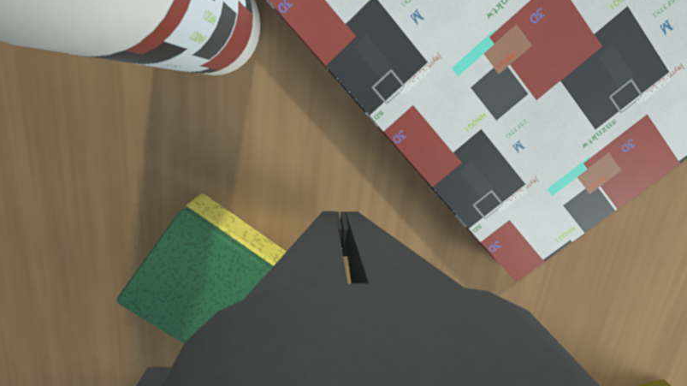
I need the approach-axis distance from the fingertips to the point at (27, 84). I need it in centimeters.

1.4 cm from the fingertips.

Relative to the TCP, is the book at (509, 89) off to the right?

yes

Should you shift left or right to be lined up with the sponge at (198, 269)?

For the sponge at (198, 269), it's left.

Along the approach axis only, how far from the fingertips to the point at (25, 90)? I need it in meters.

Around 0.014 m to go.

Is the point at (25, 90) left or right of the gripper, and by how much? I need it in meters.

0.143 m left to line up with the point at (25, 90).

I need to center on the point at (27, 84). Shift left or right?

Should be left.

